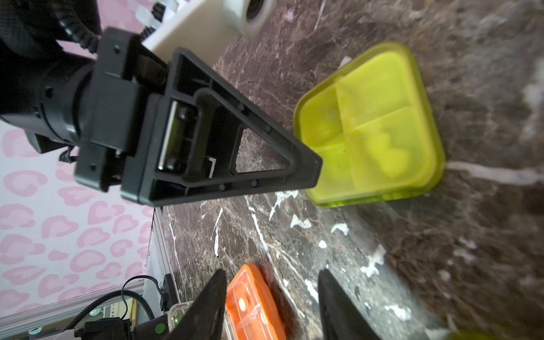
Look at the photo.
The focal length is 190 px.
After swapping the positions of the orange plastic pillbox at 250,305 and the translucent yellow-green lid at 365,122 in an editor, which side of the translucent yellow-green lid at 365,122 is the orange plastic pillbox at 250,305 on, left or right?
Right

On the horizontal interval spanning the centers of the orange plastic pillbox at 250,305 and the translucent yellow-green lid at 365,122, which end, right or left, is the orange plastic pillbox at 250,305 at?
Left

If someone denied that the translucent yellow-green lid at 365,122 is farther from the camera than the orange plastic pillbox at 250,305, would they be right or wrong?
Right

